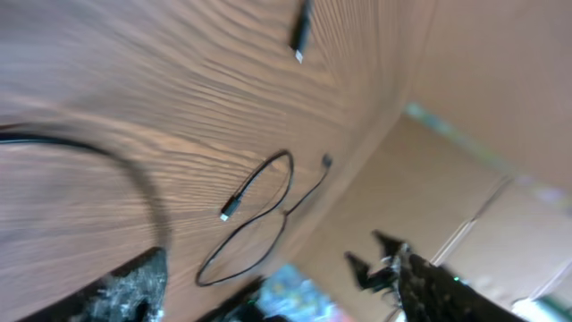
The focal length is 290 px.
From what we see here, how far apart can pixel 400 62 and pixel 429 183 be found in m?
0.716

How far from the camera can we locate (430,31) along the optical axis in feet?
1.971

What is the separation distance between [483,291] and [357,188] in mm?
578

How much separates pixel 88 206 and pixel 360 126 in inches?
22.11

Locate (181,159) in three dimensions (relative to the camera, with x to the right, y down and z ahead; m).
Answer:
(-0.075, -0.001, 0.208)

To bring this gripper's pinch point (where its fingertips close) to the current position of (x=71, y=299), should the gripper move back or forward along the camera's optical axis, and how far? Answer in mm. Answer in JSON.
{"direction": "back", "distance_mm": 35}

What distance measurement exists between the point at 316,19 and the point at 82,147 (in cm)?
18.9

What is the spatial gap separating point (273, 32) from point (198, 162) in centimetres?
11.1

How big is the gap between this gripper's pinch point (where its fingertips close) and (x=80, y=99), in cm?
11.1

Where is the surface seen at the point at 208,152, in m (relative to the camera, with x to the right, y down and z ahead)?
(-0.062, -0.007, 0.229)

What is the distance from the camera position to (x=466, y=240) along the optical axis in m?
1.074

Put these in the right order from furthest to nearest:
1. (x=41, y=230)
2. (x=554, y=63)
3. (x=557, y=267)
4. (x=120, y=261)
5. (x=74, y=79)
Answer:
(x=557, y=267)
(x=554, y=63)
(x=120, y=261)
(x=41, y=230)
(x=74, y=79)

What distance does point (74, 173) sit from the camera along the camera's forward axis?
0.144 m

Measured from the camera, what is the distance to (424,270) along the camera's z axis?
0.080 metres

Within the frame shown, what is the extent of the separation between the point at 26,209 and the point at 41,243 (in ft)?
0.100

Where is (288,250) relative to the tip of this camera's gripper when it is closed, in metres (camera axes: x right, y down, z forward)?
(0.005, 0.266, 0.880)

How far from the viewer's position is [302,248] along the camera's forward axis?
127.0 centimetres

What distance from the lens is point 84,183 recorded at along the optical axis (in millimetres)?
153

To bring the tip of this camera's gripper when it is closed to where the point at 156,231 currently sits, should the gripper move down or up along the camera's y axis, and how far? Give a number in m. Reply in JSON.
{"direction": "down", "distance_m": 0.024}

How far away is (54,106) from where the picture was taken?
11.8 cm

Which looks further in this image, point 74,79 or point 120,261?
point 120,261

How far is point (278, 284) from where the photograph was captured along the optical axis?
130.2 cm

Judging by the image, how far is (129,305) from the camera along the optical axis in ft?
0.242

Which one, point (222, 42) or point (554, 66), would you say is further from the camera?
point (554, 66)

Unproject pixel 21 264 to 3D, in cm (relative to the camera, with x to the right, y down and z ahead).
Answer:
(-14.2, 5.5, 15.3)

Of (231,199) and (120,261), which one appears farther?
(231,199)

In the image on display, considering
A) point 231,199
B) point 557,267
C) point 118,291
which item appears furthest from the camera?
point 557,267
